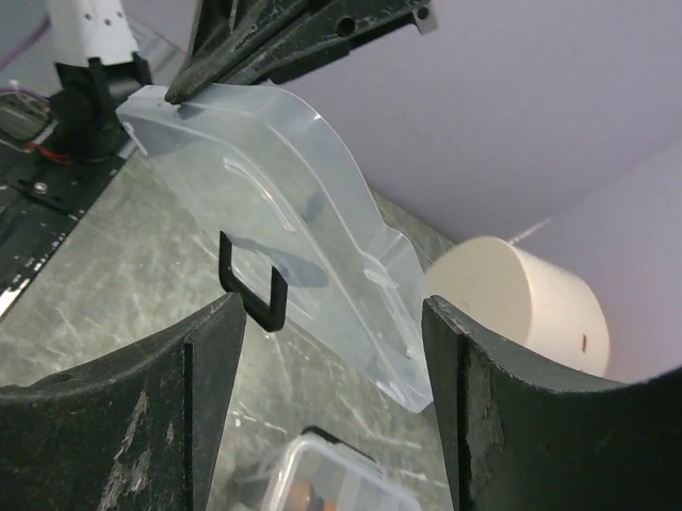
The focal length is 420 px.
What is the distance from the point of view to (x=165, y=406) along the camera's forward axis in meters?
0.086

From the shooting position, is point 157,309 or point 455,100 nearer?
point 157,309

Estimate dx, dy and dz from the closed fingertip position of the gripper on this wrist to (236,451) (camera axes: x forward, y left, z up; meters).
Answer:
(0.310, 0.122, -0.204)

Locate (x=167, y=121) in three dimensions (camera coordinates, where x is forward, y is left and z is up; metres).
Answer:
(0.172, 0.075, 0.054)

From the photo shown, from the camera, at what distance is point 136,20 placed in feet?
2.249

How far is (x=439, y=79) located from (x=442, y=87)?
0.017 meters

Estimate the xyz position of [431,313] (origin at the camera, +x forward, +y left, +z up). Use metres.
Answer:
(0.130, -0.025, -0.019)

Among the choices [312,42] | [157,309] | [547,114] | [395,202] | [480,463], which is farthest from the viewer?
[395,202]

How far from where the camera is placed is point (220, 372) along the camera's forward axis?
0.401 ft

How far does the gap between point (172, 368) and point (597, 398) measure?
0.259ft

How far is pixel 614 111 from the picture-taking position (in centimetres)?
69.6

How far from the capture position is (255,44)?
6.66 inches

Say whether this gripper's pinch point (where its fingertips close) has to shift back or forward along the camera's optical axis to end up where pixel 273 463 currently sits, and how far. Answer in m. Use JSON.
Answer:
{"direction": "forward", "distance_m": 0.264}

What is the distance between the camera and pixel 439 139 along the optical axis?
77.8 centimetres

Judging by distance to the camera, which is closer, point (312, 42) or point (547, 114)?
point (312, 42)

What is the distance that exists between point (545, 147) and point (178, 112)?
742 mm

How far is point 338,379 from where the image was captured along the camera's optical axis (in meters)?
0.585

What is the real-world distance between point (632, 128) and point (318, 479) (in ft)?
2.454

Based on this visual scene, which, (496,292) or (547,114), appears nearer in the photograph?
(496,292)

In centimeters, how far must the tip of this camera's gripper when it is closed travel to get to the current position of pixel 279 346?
43.1

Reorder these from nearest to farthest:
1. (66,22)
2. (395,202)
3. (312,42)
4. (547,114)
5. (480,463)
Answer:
(480,463) < (312,42) < (66,22) < (547,114) < (395,202)

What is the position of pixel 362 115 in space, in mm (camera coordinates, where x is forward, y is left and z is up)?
(760, -25, 249)

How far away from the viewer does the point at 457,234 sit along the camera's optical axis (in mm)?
954

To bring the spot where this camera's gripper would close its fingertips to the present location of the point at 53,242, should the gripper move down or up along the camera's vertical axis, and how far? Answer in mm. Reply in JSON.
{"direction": "up", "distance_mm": 28}

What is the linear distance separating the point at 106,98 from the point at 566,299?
1.945 ft

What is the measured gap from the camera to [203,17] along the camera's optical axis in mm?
177

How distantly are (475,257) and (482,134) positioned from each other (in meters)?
0.276
